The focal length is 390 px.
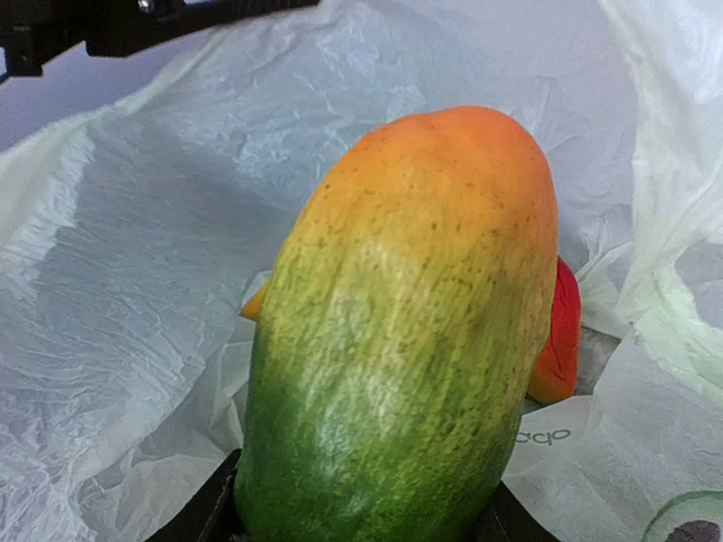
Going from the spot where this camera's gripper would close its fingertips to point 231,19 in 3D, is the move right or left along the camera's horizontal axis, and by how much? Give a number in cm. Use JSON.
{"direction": "left", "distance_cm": 4.4}

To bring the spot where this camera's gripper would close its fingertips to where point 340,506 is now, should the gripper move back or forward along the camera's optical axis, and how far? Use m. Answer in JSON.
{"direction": "back", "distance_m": 0.044}

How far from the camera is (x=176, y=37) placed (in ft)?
0.368

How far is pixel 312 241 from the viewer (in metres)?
0.060

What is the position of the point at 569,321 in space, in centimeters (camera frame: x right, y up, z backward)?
(13.8, -3.1, -21.7)

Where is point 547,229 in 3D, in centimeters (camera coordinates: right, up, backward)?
(3.5, 0.7, -6.3)

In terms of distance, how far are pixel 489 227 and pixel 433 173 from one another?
0.012m

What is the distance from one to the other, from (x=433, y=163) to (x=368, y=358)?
31mm

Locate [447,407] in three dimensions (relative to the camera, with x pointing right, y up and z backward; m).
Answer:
(0.013, -0.019, -0.050)

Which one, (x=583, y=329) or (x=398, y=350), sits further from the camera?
(x=583, y=329)

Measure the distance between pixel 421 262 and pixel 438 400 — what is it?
0.062 feet

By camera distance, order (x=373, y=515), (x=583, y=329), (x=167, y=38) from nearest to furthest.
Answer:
(x=373, y=515), (x=167, y=38), (x=583, y=329)

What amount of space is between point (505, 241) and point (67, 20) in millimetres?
153

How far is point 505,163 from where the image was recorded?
0.198 feet

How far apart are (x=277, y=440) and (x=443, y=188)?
4.6 centimetres

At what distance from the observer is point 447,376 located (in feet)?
0.165

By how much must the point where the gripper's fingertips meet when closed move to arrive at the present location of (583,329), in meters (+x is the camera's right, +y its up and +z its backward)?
(0.174, 0.009, -0.160)

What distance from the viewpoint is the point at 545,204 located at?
0.208ft

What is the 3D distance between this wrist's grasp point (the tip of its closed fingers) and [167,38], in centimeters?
15.2

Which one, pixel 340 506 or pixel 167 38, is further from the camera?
pixel 167 38

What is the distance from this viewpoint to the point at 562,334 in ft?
0.698

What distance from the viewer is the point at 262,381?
0.200 feet

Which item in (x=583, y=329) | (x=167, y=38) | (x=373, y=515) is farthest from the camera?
(x=583, y=329)

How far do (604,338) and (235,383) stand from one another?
266 millimetres

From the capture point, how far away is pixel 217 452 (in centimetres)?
22.0

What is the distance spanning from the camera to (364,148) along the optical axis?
6.5 cm
